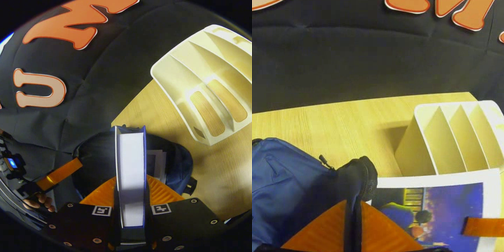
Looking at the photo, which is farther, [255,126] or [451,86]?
[451,86]

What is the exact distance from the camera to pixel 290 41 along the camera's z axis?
34.6 centimetres

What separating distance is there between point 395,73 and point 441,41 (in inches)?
7.64

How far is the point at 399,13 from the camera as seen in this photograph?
0.361 meters

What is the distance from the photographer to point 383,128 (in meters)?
0.611

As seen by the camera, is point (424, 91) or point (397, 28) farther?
point (424, 91)

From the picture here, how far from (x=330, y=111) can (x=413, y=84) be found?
0.327 meters

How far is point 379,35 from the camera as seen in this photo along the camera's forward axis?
0.414 metres

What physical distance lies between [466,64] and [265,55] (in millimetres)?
707

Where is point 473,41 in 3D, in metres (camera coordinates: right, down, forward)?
(0.353, -0.336, 0.531)

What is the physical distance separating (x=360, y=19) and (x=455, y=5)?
0.267 m

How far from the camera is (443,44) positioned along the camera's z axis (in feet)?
1.673

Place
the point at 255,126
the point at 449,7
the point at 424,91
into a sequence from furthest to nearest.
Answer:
the point at 424,91 → the point at 255,126 → the point at 449,7

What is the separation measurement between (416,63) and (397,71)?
0.073m

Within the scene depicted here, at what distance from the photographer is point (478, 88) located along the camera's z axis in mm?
883

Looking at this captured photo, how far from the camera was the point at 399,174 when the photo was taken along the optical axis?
51.2 cm

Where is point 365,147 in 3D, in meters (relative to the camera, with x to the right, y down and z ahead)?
(-0.037, 0.074, 0.547)

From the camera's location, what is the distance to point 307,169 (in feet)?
1.190

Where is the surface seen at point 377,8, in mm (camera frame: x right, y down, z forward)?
(12, -295, 335)

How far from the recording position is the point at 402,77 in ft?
1.995

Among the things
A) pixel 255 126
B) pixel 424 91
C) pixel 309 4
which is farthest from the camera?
pixel 424 91

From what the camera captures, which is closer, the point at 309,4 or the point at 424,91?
the point at 309,4

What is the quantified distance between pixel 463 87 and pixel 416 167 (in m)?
0.604
